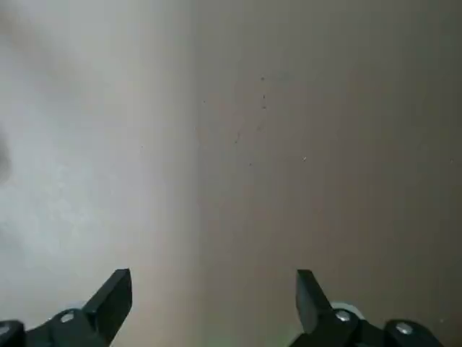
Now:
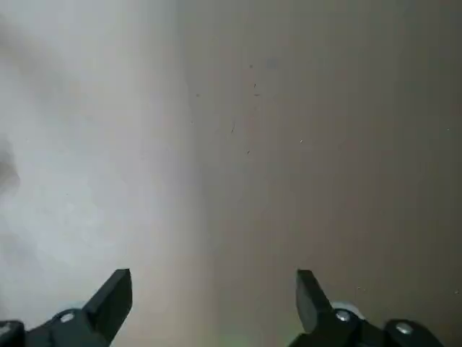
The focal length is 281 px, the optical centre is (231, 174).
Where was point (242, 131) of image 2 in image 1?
[246, 142]
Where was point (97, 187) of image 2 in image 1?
[93, 187]
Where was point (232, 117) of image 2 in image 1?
[236, 128]
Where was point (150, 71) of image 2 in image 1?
[157, 73]
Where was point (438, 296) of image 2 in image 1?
[425, 320]
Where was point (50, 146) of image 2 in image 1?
[47, 141]
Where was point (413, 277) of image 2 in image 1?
[403, 301]
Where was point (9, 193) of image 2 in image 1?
[1, 185]
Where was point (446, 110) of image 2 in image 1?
[451, 139]
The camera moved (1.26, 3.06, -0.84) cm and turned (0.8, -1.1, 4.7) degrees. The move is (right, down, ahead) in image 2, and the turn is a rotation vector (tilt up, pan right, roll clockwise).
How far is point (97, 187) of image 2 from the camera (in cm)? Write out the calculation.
Same point in image 1: (93, 187)
Lens distortion: small
Corrected for the turn = (93, 187) rotated by (-0.8, 1.1, -4.7) degrees = (101, 202)
Disparity in y = 202 − 187 = 15 px
Pixels from centre = 202 − 174 = 28 px
Depth = (focal length × move down − pixels from centre × move ahead) / disparity = (281 × 3.06 − 28 × (-0.84)) / 15 = (859.86 − (-23.52)) / 15 = 883.38 / 15 = 58.9 cm
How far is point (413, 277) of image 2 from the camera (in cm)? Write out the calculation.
Same point in image 1: (403, 301)
Lens distortion: small
Corrected for the turn = (403, 301) rotated by (-0.8, 1.1, -4.7) degrees = (422, 292)
Disparity in y = 292 − 277 = 15 px
Pixels from centre = 292 − 174 = 118 px
Depth = (focal length × move down − pixels from centre × move ahead) / disparity = (281 × 3.06 − 118 × (-0.84)) / 15 = (859.86 − (-99.12)) / 15 = 958.98 / 15 = 63.9 cm
